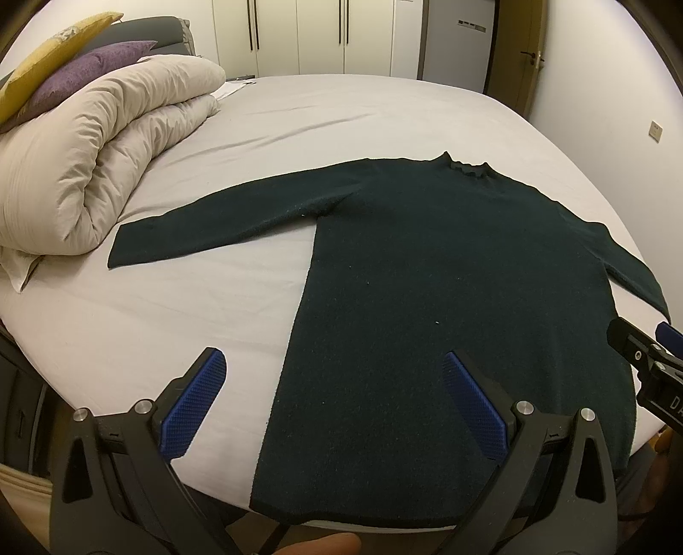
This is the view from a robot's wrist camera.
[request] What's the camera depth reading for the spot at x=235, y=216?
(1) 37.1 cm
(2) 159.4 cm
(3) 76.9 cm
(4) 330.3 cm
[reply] (1) 37.1 cm
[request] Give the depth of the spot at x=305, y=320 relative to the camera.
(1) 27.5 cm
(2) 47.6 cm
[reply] (1) 27.5 cm
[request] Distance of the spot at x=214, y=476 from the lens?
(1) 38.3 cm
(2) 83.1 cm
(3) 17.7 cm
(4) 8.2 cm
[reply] (3) 17.7 cm
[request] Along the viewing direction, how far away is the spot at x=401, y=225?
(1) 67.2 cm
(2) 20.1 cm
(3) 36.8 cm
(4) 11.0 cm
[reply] (3) 36.8 cm
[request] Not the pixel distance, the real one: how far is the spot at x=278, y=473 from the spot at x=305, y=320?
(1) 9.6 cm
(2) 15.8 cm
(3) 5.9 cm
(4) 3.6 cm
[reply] (2) 15.8 cm
